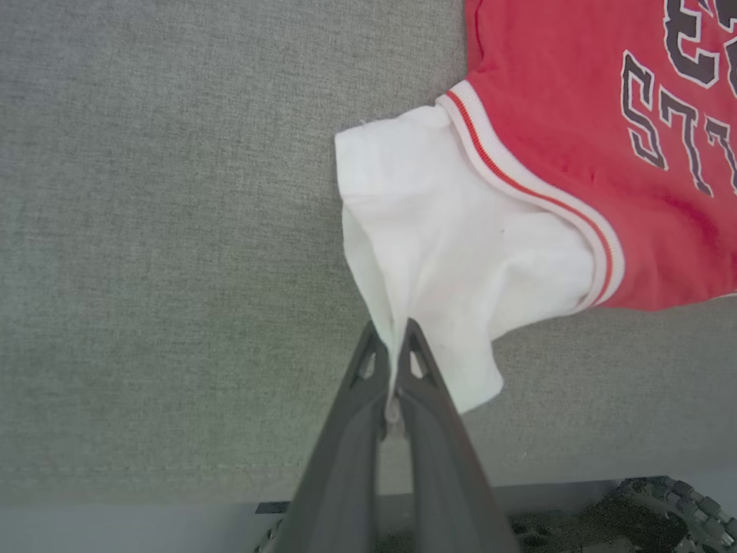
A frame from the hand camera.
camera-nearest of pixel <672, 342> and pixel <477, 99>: Pixel <477, 99>.
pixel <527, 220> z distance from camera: 0.167 m.
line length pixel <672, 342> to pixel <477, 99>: 0.172 m.
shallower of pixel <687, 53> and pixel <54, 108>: Pixel <54, 108>.
